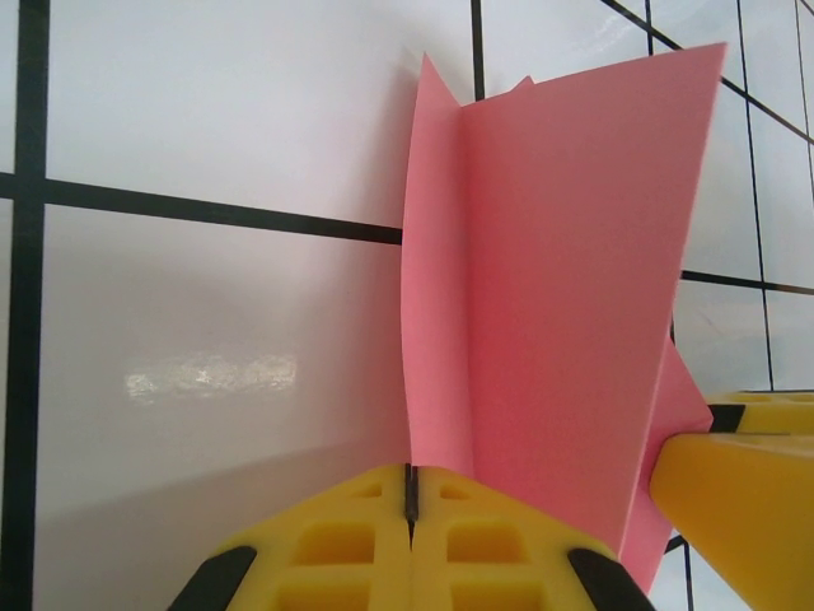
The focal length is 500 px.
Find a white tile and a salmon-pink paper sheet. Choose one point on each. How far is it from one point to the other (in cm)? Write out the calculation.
White tile: pixel (272, 105), depth ~ 10.2 cm
Salmon-pink paper sheet: pixel (552, 190), depth ~ 10.7 cm
Difference in the image plane ~ 6.1 cm
Depth difference = 10.7 - 10.2 = 0.5 cm
Straight-line distance = sqrt(difference in the image plane**2 + depth difference**2) = sqrt(6.1**2 + 0.5**2) = 6.1 cm
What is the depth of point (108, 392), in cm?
8.1
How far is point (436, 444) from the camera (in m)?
0.12
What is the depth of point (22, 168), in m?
0.08
